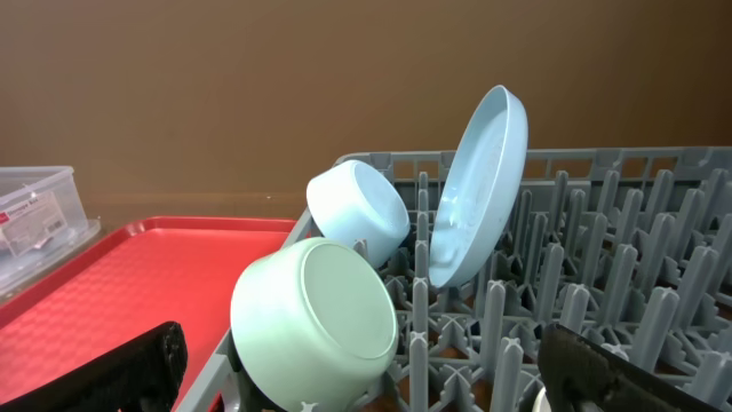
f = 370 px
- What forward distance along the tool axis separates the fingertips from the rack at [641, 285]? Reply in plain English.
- Something like 8.6 in.
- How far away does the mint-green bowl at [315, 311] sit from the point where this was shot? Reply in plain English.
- 8.3 in.
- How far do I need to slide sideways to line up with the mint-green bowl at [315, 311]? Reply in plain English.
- 1.1 in left, more or less.
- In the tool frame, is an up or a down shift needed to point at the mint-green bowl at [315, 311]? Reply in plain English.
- Shift down.
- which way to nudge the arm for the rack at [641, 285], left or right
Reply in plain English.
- Right, as far as I can tell.
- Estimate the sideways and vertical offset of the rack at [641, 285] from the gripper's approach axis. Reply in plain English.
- It's 10.4 in right and 5.7 in down.
